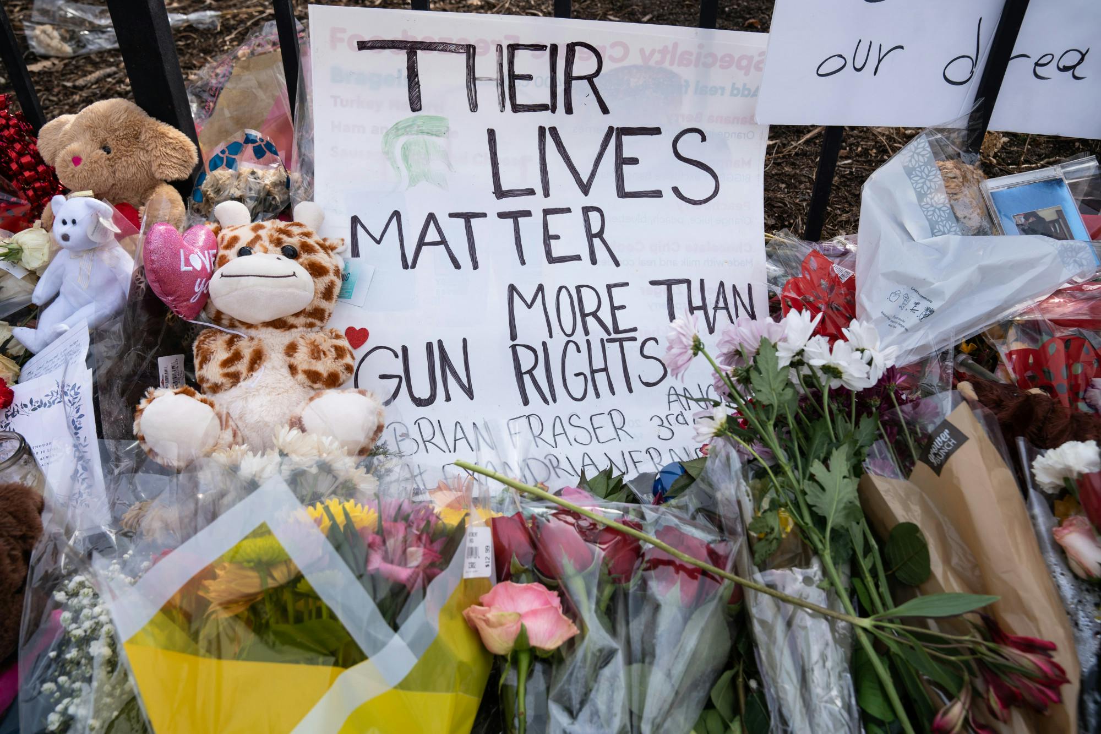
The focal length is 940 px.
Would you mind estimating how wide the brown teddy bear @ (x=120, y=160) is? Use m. 0.173 meters
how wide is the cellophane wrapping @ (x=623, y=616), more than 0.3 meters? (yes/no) No
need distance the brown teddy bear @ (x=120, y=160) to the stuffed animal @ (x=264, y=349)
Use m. 0.314 meters
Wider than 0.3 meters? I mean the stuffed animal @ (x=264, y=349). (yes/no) No
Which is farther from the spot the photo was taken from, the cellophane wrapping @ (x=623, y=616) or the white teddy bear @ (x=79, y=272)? The white teddy bear
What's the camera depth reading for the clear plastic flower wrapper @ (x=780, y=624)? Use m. 0.729 meters
